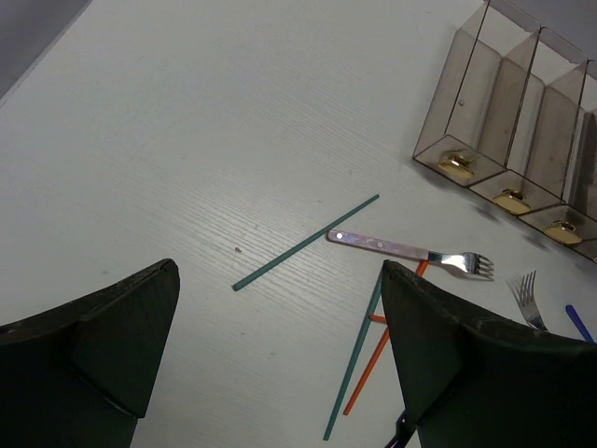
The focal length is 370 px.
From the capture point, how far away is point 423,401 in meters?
0.10

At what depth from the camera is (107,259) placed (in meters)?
0.33

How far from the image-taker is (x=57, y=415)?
0.246 feet

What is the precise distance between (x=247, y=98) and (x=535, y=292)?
0.41 meters

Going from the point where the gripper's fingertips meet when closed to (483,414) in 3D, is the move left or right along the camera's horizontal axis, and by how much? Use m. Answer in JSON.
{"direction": "right", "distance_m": 0.043}

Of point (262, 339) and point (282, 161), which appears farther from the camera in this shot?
point (282, 161)

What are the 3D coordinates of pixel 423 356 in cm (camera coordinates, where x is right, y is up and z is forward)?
(3.7, -3.5, 10.1)

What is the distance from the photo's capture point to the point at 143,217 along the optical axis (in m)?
0.34

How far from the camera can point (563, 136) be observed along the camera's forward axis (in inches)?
20.12

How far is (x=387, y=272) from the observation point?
0.14m

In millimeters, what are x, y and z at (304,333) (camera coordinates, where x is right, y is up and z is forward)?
(13, -104, 359)

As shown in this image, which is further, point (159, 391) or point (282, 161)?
point (282, 161)

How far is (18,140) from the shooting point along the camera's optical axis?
13.02 inches

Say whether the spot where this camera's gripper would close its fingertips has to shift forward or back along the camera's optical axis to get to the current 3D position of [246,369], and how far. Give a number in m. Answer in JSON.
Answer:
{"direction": "forward", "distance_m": 0.190}

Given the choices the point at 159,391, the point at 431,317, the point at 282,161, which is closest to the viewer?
the point at 431,317

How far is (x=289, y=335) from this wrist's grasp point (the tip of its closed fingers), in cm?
22.4

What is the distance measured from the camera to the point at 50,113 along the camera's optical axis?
34.3cm

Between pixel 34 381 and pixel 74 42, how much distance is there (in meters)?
0.40

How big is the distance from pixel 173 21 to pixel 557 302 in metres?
0.56

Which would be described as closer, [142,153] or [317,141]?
[142,153]

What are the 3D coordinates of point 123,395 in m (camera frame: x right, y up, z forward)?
(-0.047, -0.047, 0.102)

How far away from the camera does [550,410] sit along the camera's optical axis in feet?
0.18

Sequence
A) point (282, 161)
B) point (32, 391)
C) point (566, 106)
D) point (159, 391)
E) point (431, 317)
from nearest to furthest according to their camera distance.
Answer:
point (32, 391)
point (431, 317)
point (159, 391)
point (282, 161)
point (566, 106)

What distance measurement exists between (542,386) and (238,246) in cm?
32.0

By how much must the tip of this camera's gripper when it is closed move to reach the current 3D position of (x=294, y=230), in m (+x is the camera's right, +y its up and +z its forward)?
(0.008, 0.014, 0.230)

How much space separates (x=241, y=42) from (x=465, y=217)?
0.33m
